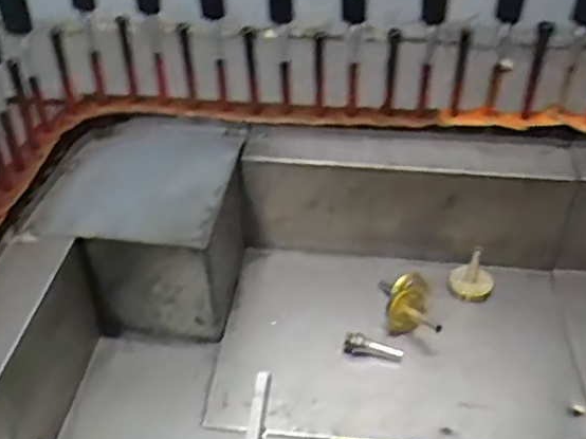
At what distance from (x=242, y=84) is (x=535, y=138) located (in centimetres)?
45.8

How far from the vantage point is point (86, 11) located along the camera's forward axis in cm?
101.4

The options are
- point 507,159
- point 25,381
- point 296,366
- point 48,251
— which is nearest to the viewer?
point 25,381

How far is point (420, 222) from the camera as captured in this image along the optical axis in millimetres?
1105

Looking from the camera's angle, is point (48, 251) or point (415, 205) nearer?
point (48, 251)

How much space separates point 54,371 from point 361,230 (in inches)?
20.08

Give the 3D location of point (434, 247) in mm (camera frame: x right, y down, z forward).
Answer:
(234, 46, 1140)

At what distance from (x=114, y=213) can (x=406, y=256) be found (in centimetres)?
48.8

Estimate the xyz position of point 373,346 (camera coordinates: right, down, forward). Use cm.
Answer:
(11.3, 17.7, 96.0)

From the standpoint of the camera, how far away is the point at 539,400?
916 mm

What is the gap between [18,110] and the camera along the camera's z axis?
0.941m

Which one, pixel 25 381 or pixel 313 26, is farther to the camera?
pixel 313 26

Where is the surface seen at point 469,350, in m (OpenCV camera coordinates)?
(0.248, 0.185, 0.969)

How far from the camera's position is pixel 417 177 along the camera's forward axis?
1033 mm

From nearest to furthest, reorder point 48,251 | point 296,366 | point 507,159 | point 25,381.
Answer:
point 25,381
point 48,251
point 296,366
point 507,159

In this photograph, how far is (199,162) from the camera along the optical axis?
98.2 cm

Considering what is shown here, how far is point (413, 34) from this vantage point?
968 mm

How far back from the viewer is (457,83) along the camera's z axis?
39.94 inches

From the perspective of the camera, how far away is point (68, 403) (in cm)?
83.4

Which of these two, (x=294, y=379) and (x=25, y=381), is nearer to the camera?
(x=25, y=381)

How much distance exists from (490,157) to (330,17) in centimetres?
33.1

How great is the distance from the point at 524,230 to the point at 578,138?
17.0cm

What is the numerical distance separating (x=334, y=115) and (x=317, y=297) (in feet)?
0.908
